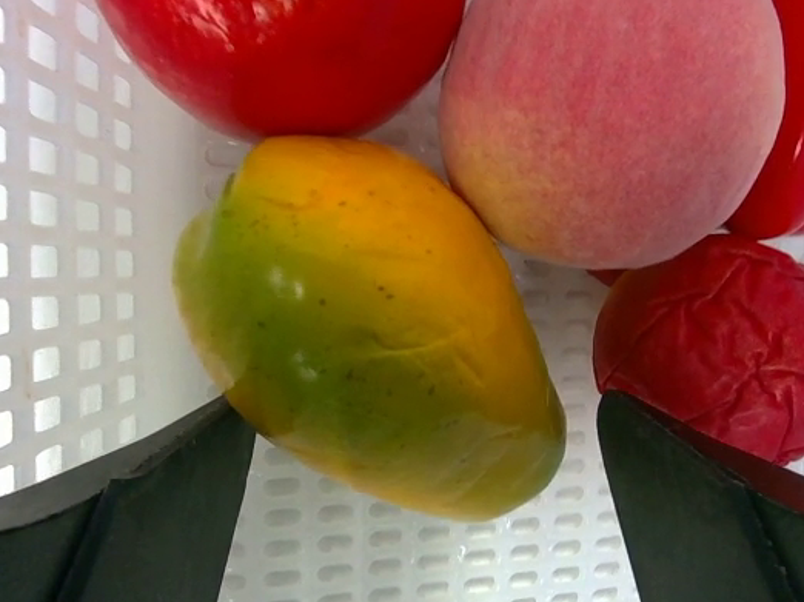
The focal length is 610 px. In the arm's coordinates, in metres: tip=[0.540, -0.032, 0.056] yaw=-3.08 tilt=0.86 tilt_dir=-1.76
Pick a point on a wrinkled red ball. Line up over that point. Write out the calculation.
Wrinkled red ball: pixel (723, 344)
Going straight down, the gripper lands at: (424, 405)
Offset right in the image ≈ 0.067 m
Offset up in the image ≈ 0.015 m
Image right, in the arm's axes = (cos(yaw), sin(yaw)) = (cos(-3.08), sin(-3.08)) = (-0.998, -0.062)
Image up, in the arm's axes = (-sin(yaw), cos(yaw)) = (0.062, -0.998)
Move = offset right × image right + offset up × image up = 0.067 × (-0.998, -0.062) + 0.015 × (0.062, -0.998) = (-0.066, -0.019) m
New position = tip + move = (0.540, -0.032) + (-0.066, -0.019) = (0.474, -0.051) m
Distance to move = √((-0.066)² + (-0.019)²) = 0.069 m
Lined up before moving (within 0.02 m)? 0.069 ≥ 0.02, so no
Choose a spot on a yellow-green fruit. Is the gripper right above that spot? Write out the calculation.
Yellow-green fruit: pixel (371, 344)
Going straight down, the gripper lands at: (424, 405)
Offset right in the image ≈ -0.021 m
Offset up in the image ≈ 0.019 m
Image right, in the arm's axes = (cos(yaw), sin(yaw)) = (cos(-3.08), sin(-3.08)) = (-0.998, -0.062)
Image up, in the arm's axes = (-sin(yaw), cos(yaw)) = (0.062, -0.998)
Move = offset right × image right + offset up × image up = -0.021 × (-0.998, -0.062) + 0.019 × (0.062, -0.998) = (0.022, -0.018) m
New position = tip + move = (0.540, -0.032) + (0.022, -0.018) = (0.562, -0.050) m
Distance to move = √(0.022² + (-0.018)²) = 0.028 m
Lined up (within 0.02 m)? 0.028 ≥ 0.02, so no
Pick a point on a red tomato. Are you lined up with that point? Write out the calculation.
Red tomato: pixel (279, 28)
Going straight down, the gripper lands at: (424, 405)
Offset right in the image ≈ -0.034 m
Offset up in the image ≈ 0.074 m
Image right, in the arm's axes = (cos(yaw), sin(yaw)) = (cos(-3.08), sin(-3.08)) = (-0.998, -0.062)
Image up, in the arm's axes = (-sin(yaw), cos(yaw)) = (0.062, -0.998)
Move = offset right × image right + offset up × image up = -0.034 × (-0.998, -0.062) + 0.074 × (0.062, -0.998) = (0.039, -0.072) m
New position = tip + move = (0.540, -0.032) + (0.039, -0.072) = (0.579, -0.104) m
Distance to move = √(0.039² + (-0.072)²) = 0.082 m
Lined up (within 0.02 m)? 0.082 ≥ 0.02, so no
